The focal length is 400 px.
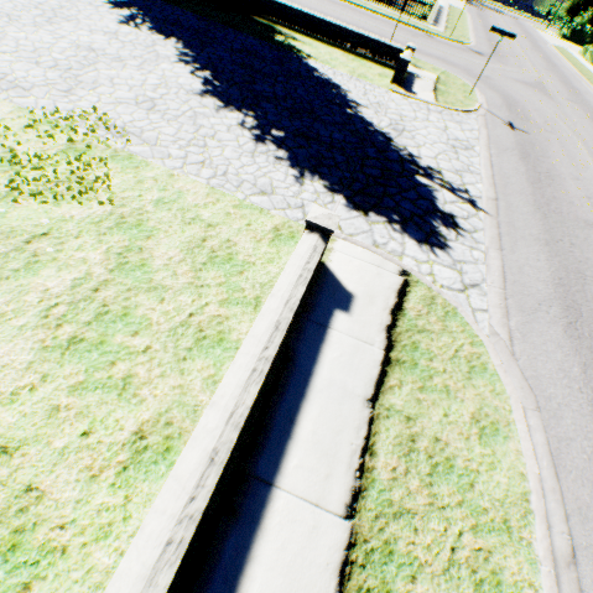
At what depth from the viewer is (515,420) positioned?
5270 mm

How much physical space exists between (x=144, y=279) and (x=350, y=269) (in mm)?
3177

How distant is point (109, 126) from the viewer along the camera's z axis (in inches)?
303

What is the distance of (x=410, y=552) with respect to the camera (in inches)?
153

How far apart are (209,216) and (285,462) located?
4.18 meters

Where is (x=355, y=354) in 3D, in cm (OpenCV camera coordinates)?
(79, 76, 532)

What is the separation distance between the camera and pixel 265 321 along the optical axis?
435 cm

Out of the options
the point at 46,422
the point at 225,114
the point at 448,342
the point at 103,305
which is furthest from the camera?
the point at 225,114

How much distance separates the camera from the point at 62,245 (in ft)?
17.7

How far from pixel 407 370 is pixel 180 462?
3246mm

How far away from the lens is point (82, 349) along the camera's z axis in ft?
14.7

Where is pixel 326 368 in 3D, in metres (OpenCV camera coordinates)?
(0.37, 0.89, 5.05)

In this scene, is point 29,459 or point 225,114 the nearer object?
point 29,459

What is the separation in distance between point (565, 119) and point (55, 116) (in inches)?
826

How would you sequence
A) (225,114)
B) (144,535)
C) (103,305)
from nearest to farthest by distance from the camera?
(144,535) < (103,305) < (225,114)

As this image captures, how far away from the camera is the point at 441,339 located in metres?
5.93

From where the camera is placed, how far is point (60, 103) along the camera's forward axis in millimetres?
7816

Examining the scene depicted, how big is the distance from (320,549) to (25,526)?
2.49 metres

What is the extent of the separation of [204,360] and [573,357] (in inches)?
235

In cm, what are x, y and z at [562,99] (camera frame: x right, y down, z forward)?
(1480, -1098, 2143)

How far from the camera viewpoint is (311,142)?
31.3 ft

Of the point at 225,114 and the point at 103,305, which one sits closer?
the point at 103,305

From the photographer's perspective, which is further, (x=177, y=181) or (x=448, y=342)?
(x=177, y=181)
